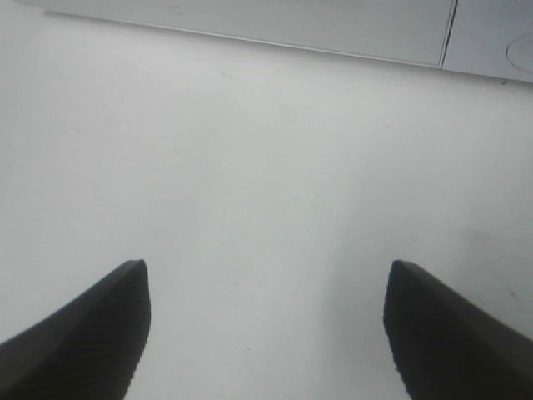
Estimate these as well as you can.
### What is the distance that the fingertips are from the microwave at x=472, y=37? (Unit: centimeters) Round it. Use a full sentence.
The gap from the gripper tips to the microwave at x=472, y=37 is around 17 cm.

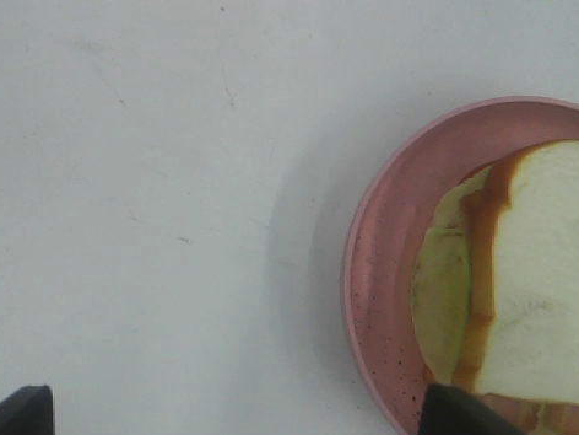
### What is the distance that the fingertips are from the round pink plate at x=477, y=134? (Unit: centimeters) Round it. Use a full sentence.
The gap from the gripper tips to the round pink plate at x=477, y=134 is around 27 cm.

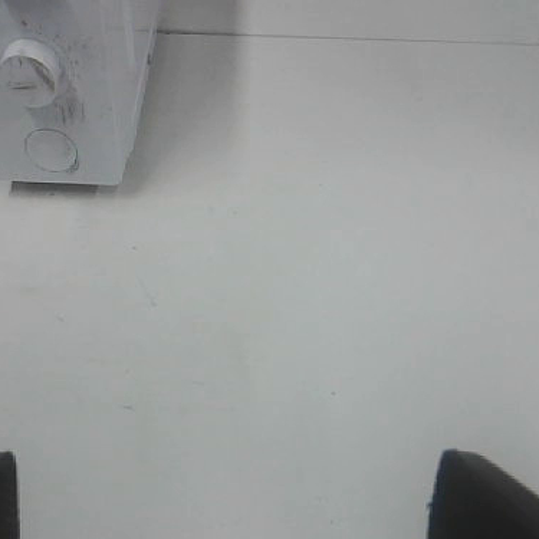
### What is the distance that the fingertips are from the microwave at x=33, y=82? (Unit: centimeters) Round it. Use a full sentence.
The gap from the gripper tips to the microwave at x=33, y=82 is around 38 cm.

